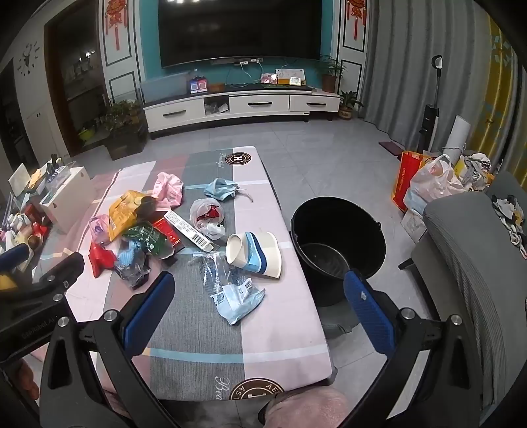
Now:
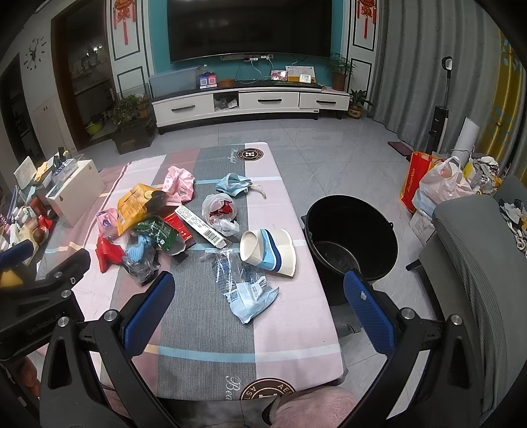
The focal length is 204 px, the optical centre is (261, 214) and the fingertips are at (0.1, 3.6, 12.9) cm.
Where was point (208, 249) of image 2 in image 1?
[196, 252]
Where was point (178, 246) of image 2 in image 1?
[167, 251]
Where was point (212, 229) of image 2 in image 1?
[199, 233]
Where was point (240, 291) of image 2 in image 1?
[227, 293]
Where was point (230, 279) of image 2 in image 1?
[217, 282]
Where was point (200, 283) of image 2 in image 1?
[188, 287]
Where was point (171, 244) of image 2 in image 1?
[160, 248]
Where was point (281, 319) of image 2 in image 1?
[268, 320]
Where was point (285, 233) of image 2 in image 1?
[271, 236]
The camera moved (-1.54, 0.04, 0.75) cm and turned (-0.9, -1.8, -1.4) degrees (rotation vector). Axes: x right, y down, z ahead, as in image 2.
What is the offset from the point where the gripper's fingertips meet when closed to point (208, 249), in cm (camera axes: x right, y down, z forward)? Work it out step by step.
Match in image 1: (196, 252)
Lens distortion: small
With the camera's turn undone = (196, 252) rotated by (0.9, 1.8, 1.4) degrees = (202, 247)
Parallax in x = 202 − 208 = -6 px, too small to triangulate
Depth by eye ≈ 35.5 cm
Right of the camera ≈ -9.6 cm
Down from the camera ≈ 6.3 cm
Offset = (right, down, depth) − fingertips = (-9.6, 6.3, 35.5) − (0.1, 3.6, 12.9) = (-9.7, 2.7, 22.6) cm
Would the fingertips close on that exact spot? no
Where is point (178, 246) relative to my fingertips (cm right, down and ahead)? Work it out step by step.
Match in image 1: (167, 251)
Lens distortion: small
With the camera's turn undone = (167, 251) rotated by (0.9, 1.8, 1.4) degrees = (174, 245)
Parallax in x = 174 − 178 = -4 px, too small to triangulate
Depth by eye ≈ 32.9 cm
Right of the camera ≈ -14.4 cm
Down from the camera ≈ 5.7 cm
Offset = (right, down, depth) − fingertips = (-14.4, 5.7, 32.9) − (0.1, 3.6, 12.9) = (-14.5, 2.1, 20.0) cm
Would the fingertips close on that exact spot? no
